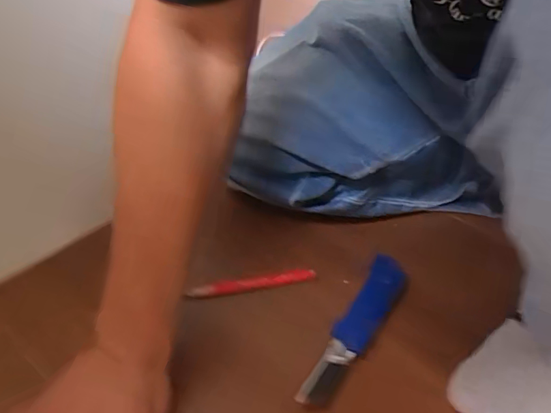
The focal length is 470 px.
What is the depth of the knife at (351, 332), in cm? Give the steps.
Edges: (397, 262), (309, 408)
Real span across the view ~ 16.0 cm
Apparent span = sqrt((397 - 309)**2 + (408 - 262)**2) = 170 px
Distance from the camera = focal length * real span / apparent span = 470 * 16.0 / 170 = 44.2 cm
